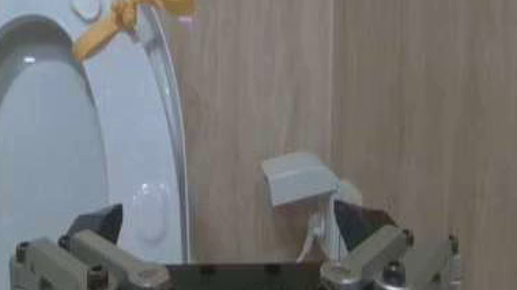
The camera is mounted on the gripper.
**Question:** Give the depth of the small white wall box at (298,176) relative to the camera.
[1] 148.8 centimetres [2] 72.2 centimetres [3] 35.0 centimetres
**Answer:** 2

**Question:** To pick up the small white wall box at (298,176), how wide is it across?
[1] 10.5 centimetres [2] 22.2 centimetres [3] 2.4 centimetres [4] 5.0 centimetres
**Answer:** 1

